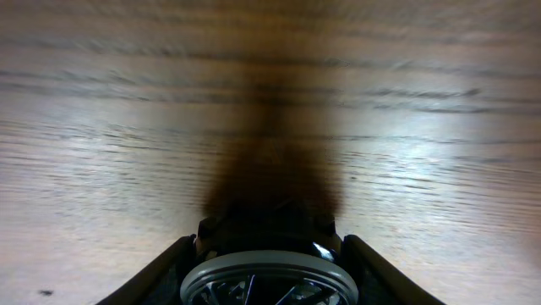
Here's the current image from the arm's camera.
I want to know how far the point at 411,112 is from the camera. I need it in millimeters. Around 71 mm.
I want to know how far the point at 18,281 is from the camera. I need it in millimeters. Around 128 mm.
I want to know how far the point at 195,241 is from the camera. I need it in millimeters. Around 91 mm.
